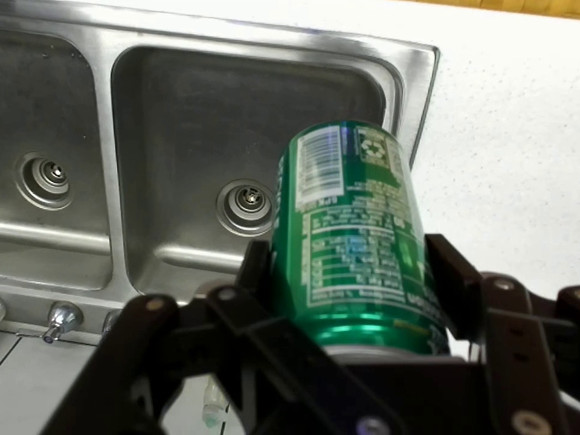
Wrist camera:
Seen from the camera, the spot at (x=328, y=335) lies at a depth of 0.12 meters.
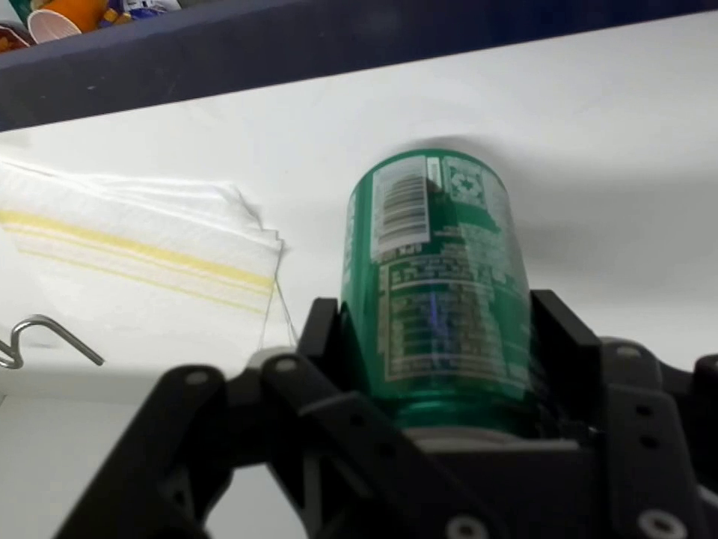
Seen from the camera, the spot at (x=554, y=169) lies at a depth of 0.19 meters.
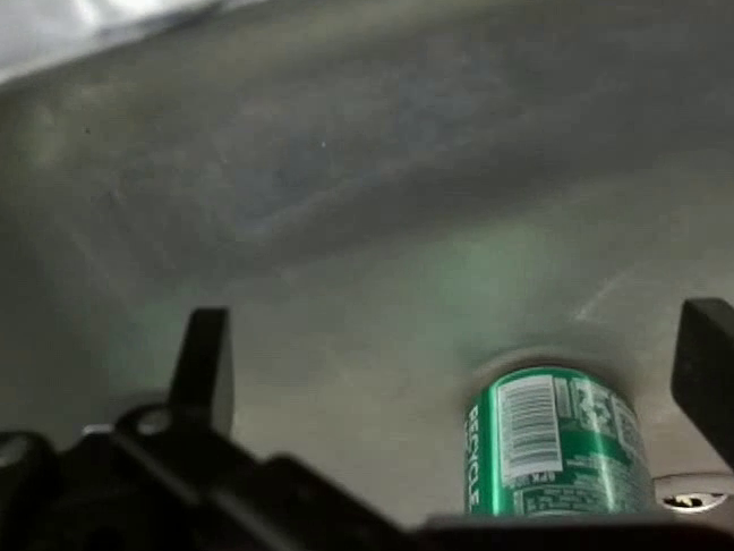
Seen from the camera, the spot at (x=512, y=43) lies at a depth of 0.20 meters.
